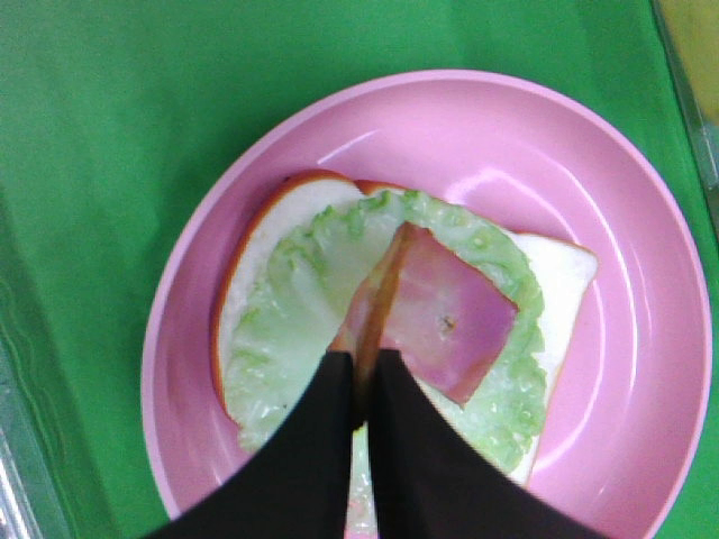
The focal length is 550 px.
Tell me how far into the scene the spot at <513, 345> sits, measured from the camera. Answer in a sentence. The camera is separated from the spot at <513, 345> by 7.9 in.
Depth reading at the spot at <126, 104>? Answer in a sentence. The spot at <126, 104> is at a depth of 7.7 in.
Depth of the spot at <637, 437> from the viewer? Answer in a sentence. The z-distance from the camera to the spot at <637, 437> is 9.0 in.
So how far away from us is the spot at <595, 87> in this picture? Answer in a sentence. The scene depth at the spot at <595, 87> is 9.5 in.
